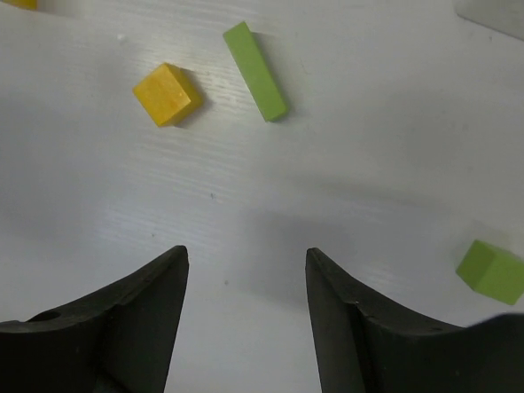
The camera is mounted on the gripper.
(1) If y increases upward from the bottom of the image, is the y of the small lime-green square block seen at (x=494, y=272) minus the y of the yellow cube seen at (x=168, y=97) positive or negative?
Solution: negative
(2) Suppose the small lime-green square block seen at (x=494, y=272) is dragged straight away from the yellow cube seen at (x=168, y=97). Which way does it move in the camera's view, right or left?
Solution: right
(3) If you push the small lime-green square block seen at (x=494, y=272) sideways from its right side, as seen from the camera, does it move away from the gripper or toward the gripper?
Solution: toward the gripper
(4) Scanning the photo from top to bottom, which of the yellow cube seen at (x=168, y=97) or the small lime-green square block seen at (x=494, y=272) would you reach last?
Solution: the small lime-green square block
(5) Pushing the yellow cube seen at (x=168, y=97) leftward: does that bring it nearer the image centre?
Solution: no
